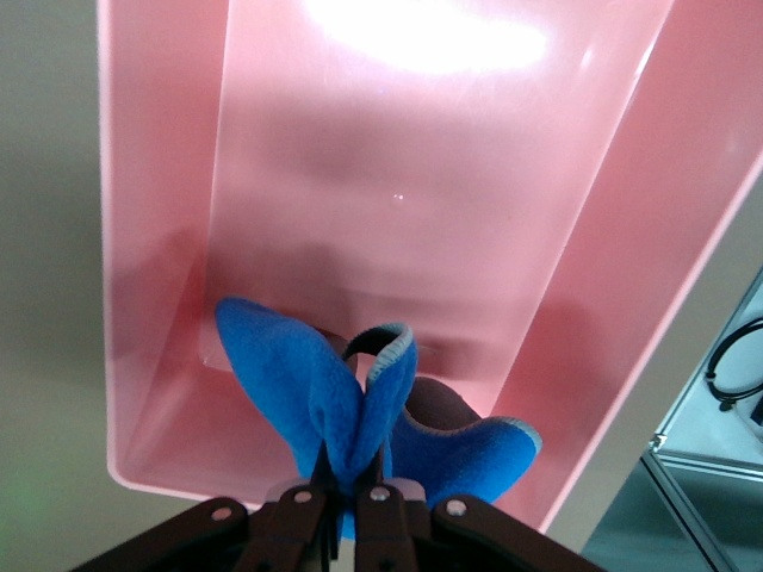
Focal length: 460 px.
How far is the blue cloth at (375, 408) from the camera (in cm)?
18.6
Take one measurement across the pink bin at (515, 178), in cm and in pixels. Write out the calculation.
True span ≈ 24.5 cm
Opposite edges: (105, 264), (702, 264)
Span in the image = 702 − 105 = 597 px
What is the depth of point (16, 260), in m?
0.296
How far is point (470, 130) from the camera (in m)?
0.258
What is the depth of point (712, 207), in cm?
18.3
